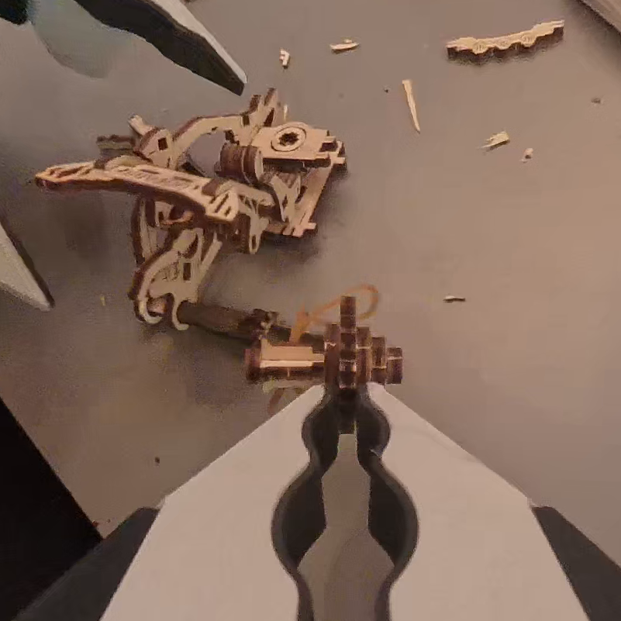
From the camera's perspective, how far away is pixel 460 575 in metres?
0.08

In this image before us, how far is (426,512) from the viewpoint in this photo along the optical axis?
8.8 centimetres

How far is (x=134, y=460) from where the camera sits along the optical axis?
20.4 centimetres

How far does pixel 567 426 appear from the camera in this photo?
168 millimetres

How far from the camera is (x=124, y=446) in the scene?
0.682 feet

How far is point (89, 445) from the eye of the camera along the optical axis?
0.21m

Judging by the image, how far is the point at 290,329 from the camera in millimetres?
205

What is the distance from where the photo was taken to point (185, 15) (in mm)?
237
